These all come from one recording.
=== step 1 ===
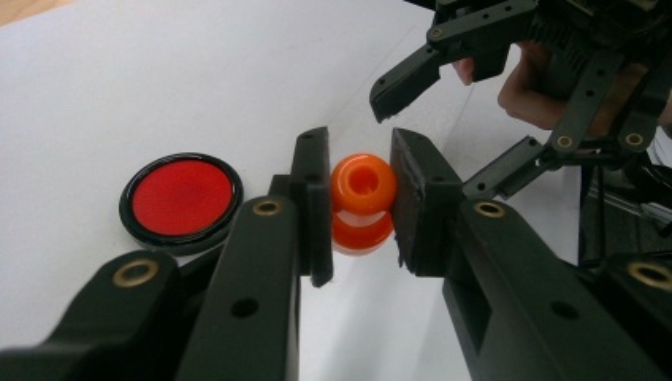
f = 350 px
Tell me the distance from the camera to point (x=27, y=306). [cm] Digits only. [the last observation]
16.5
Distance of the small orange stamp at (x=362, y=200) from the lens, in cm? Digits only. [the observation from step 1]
10.3
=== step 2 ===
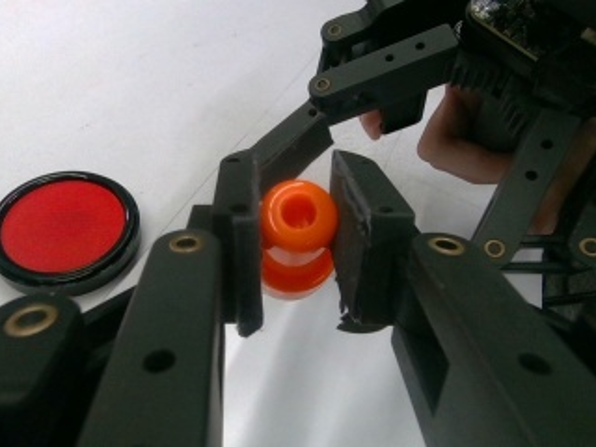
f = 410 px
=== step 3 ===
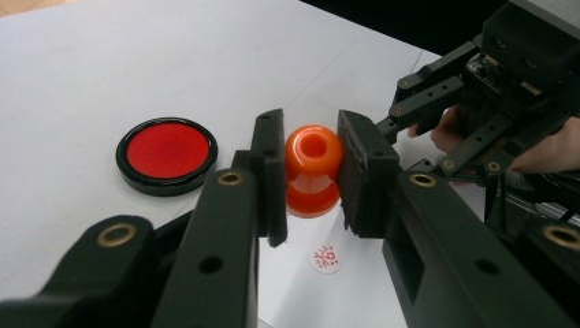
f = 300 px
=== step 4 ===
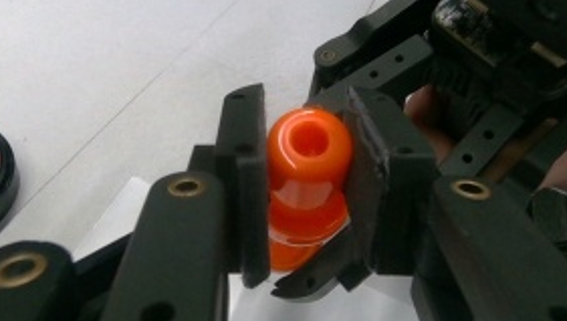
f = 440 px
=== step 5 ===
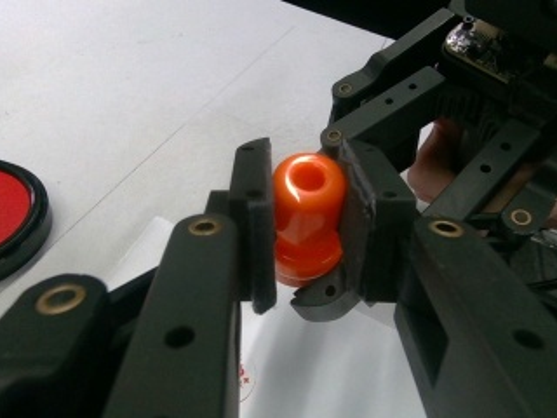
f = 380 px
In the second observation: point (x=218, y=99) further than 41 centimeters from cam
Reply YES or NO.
NO.
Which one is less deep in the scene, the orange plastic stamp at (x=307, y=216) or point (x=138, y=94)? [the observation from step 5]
orange plastic stamp at (x=307, y=216)
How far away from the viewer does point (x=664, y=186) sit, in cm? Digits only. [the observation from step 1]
65.8
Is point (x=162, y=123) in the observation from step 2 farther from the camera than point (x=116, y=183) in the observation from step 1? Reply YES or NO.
YES.
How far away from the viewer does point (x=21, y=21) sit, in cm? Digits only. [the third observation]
30.3
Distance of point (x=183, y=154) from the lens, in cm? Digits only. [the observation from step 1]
21.9
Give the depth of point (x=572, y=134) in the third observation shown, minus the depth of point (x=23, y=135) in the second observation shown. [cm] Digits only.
-3.2
